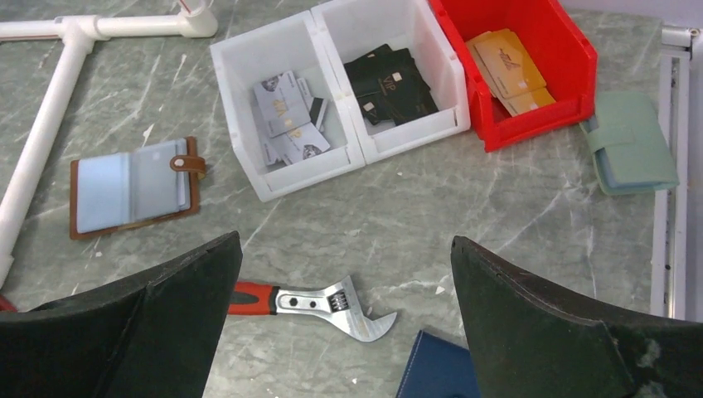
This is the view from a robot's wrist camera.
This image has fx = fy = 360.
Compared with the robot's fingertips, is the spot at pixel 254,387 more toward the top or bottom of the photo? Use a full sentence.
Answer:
The spot at pixel 254,387 is nearer the bottom of the photo than the robot's fingertips.
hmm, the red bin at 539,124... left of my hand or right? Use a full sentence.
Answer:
Compared with the jaws, the red bin at 539,124 is off to the right.
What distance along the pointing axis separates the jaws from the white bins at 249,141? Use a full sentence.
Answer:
The remaining forward travel before the fingers are even with the white bins at 249,141 is 214 millimeters.
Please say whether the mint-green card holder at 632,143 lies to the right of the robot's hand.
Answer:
Yes.
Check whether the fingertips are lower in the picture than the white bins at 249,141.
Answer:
Yes.
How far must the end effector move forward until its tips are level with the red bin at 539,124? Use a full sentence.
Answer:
The remaining forward travel before the fingers are even with the red bin at 539,124 is 219 millimeters.
